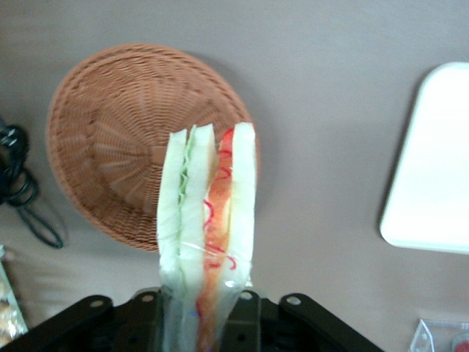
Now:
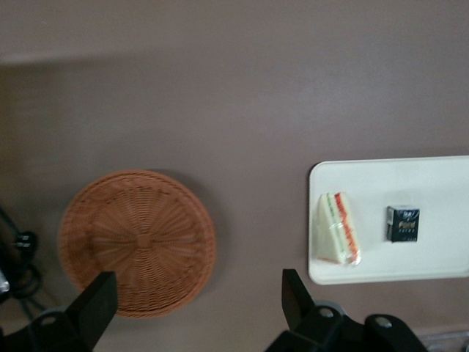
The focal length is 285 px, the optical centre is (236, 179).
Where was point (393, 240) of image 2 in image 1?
out of view
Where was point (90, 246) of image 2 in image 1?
[92, 154]
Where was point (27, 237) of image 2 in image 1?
[13, 131]
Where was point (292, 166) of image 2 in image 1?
[395, 67]
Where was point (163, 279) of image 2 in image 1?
hidden
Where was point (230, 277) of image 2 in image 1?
[271, 217]
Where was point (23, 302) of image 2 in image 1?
[20, 211]
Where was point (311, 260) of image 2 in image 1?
[387, 212]
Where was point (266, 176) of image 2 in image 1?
[349, 80]
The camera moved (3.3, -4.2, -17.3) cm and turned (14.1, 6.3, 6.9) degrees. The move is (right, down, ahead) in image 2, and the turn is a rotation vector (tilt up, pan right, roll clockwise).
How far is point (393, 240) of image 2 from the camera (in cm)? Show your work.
Match in image 1: out of view, so can't triangulate
Depth ≈ 57.8 cm
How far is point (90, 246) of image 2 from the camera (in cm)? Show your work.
Match in image 1: (92, 154)
Lens distortion: small
Without the rotation = (92, 154) rotated by (-14.1, -6.3, -6.9) degrees = (49, 246)
Shift in x = 49 − 90 = -41 px
Pixels from centre = 49 − 236 = -187 px
Depth = (focal length × move right − pixels from centre × move ahead) ÷ shift = (285 × 3.3 − (-187) × (-17.3)) ÷ (-41) = (940.5 − 3235.1) ÷ (-41) = -2294.6 ÷ (-41) = 56.0 cm
